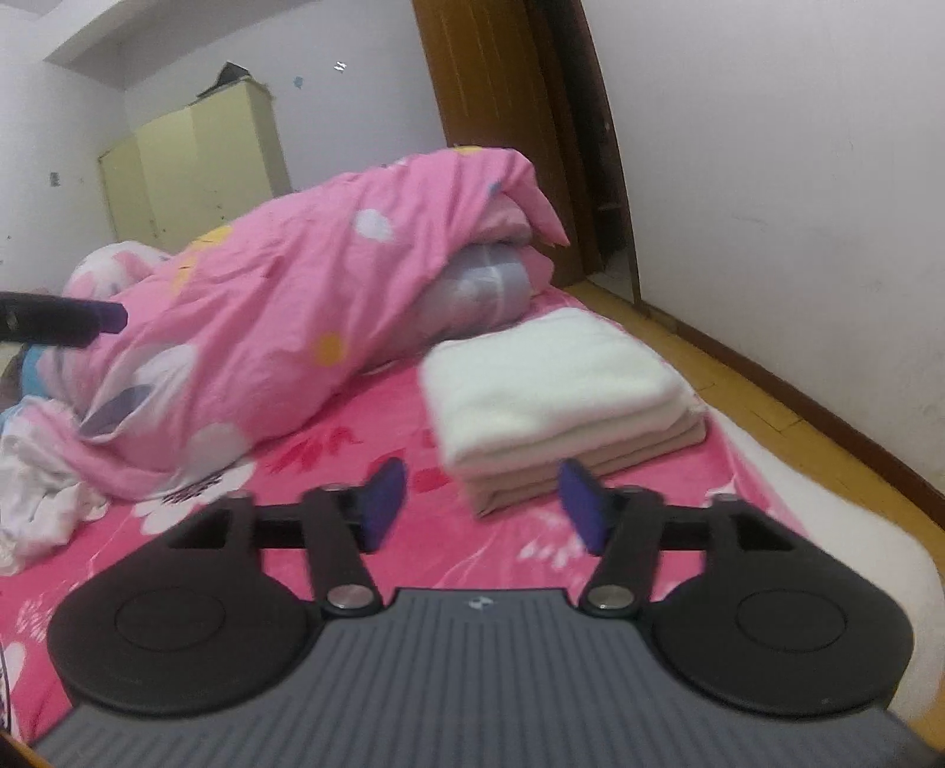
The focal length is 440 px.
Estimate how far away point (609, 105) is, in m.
1.686
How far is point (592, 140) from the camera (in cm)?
231.7
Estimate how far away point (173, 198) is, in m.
1.871
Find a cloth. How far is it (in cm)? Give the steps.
Position in the image: (562, 385)
Edge pixels: (433, 420), (658, 357)
Span in pixels = sqrt((658 - 433)**2 + (420 - 357)**2) = 234 px
Real span ~ 21.7 cm
Depth = focal length * real span / span in pixels = 440 * 21.7 / 234 = 40.8 cm
